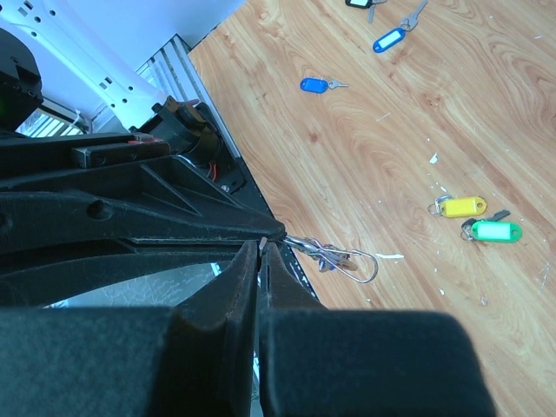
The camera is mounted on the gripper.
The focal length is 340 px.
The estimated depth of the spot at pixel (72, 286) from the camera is 14.1 centimetres.
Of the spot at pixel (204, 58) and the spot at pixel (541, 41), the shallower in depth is the spot at pixel (541, 41).
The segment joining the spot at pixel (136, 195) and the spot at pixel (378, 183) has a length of 36.0 centimetres.
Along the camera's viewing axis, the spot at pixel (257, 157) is 55.7 centimetres out.
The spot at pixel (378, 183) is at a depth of 46.0 centimetres.
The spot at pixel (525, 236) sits 37.3 centimetres from the camera.
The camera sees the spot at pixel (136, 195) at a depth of 16.8 centimetres.
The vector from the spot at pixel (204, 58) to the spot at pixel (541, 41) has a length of 54.4 centimetres.
